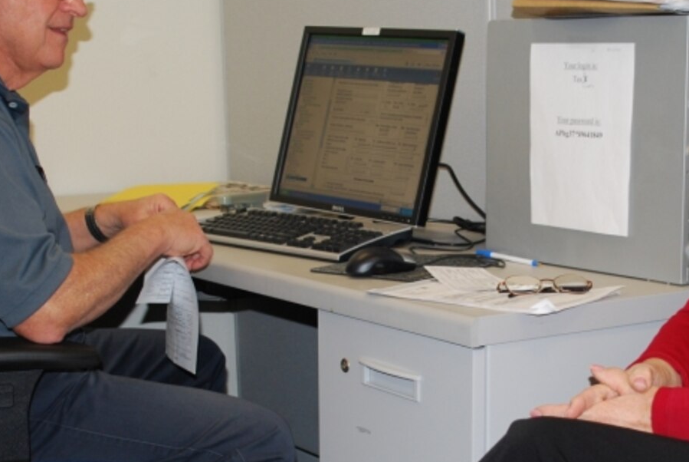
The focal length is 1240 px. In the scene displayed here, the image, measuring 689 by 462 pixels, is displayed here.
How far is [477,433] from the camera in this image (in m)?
1.63

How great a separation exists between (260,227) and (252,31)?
2.80 feet

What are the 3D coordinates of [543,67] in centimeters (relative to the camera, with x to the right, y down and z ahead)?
(31, -25, 193)

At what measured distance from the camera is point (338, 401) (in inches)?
74.4

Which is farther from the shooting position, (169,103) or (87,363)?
(169,103)

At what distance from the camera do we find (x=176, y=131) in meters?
3.11

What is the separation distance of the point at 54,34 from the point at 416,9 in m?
0.73

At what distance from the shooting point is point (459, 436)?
5.41ft

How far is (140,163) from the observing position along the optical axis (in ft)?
10.0

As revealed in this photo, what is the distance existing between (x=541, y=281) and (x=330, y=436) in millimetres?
412

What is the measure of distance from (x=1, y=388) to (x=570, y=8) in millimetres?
967

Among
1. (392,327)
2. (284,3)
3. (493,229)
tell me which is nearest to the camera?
(392,327)

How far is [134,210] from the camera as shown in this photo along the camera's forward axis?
2.29m

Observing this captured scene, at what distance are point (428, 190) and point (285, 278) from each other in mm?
395

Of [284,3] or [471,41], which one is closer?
[471,41]

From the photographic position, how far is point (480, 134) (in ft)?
7.87

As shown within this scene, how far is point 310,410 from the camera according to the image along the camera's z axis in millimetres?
3014

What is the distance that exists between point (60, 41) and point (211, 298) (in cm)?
106

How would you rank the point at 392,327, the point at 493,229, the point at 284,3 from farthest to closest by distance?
the point at 284,3 → the point at 493,229 → the point at 392,327

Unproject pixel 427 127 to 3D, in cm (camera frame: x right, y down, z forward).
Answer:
(15, -18, 223)

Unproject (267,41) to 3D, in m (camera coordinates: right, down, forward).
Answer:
(-0.18, -0.44, 2.97)

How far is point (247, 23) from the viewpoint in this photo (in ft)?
9.98

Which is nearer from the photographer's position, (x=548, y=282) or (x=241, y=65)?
(x=548, y=282)
